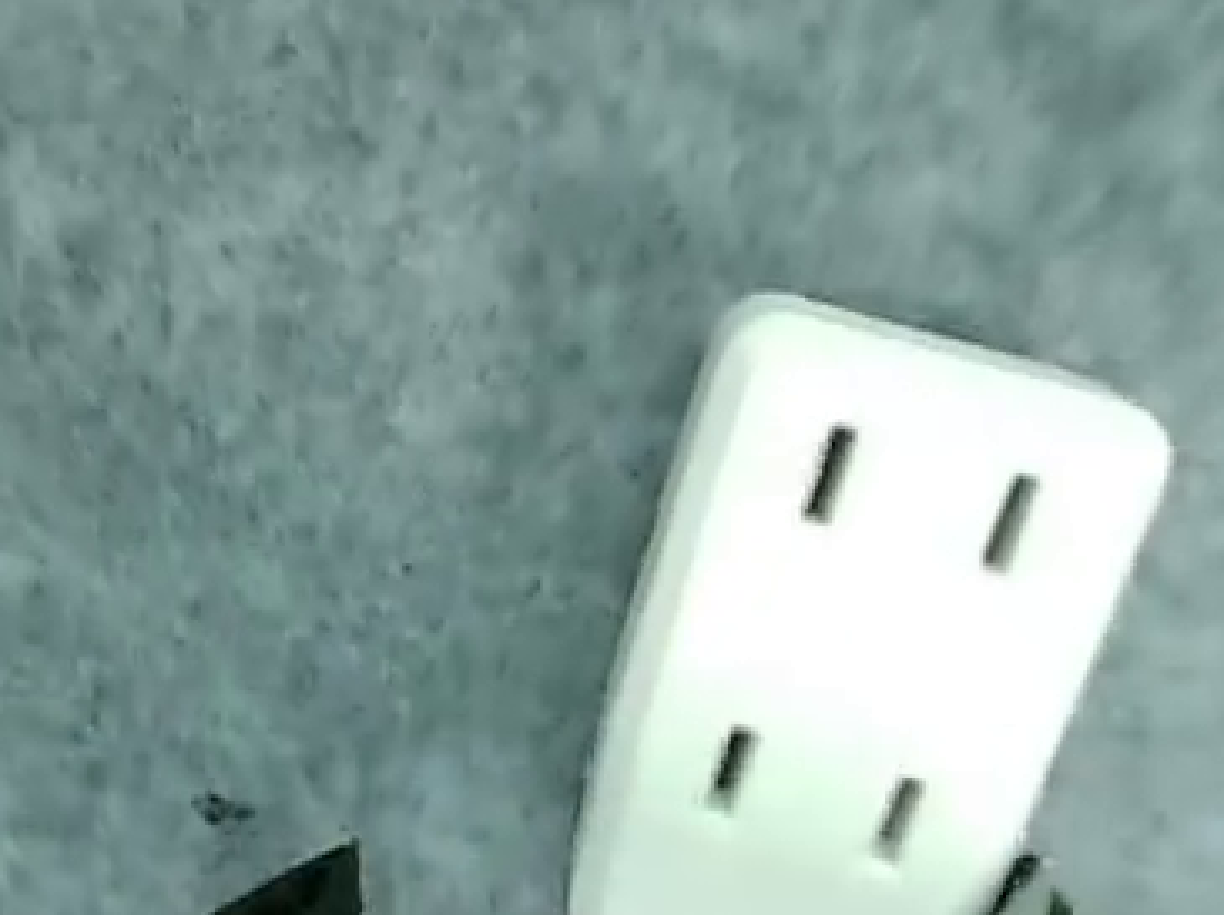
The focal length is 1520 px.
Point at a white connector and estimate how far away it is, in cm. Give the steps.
Position in the image: (903, 511)
Endpoints: (626, 630), (1049, 760)
Apparent size = sqrt((1049 - 626)^2 + (760 - 630)^2) = 443 px
True size: about 3.1 cm
Depth = focal length * true size / apparent size = 1520 * 3.1 / 443 = 10.6 cm
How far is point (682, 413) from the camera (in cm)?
12.4
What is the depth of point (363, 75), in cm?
12.2
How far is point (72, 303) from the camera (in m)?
0.131
